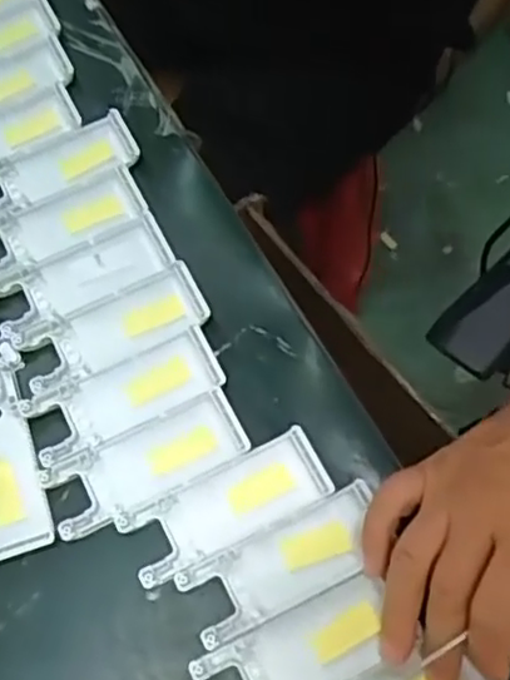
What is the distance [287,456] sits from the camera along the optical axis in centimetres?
39.9

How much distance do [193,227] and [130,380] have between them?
3.91 inches

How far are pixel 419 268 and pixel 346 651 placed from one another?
0.96 meters

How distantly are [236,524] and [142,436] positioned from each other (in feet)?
0.22

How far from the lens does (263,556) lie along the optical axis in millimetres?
387

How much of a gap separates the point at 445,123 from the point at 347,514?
113.8cm

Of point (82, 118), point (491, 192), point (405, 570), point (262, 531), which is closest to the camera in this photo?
point (405, 570)

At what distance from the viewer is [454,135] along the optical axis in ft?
4.56

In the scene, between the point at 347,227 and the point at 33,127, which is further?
the point at 347,227

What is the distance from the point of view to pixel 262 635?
1.218ft

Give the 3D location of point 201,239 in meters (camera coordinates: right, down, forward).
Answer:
(-0.031, -0.058, 0.448)

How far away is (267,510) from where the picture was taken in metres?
0.39

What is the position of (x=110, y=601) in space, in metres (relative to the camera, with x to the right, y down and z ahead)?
(-0.071, 0.130, 0.379)

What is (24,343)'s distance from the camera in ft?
1.39

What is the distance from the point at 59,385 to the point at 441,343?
19.8 cm

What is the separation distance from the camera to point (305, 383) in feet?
1.39

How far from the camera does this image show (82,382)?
417 millimetres

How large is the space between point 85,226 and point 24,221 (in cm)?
3.7

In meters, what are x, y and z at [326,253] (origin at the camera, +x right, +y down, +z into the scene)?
(0.099, -0.120, 1.092)

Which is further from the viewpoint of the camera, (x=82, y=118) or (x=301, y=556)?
(x=82, y=118)

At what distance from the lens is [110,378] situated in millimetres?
421

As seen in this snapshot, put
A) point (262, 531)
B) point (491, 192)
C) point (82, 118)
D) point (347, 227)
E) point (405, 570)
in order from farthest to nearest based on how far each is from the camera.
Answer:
point (491, 192) → point (347, 227) → point (82, 118) → point (262, 531) → point (405, 570)
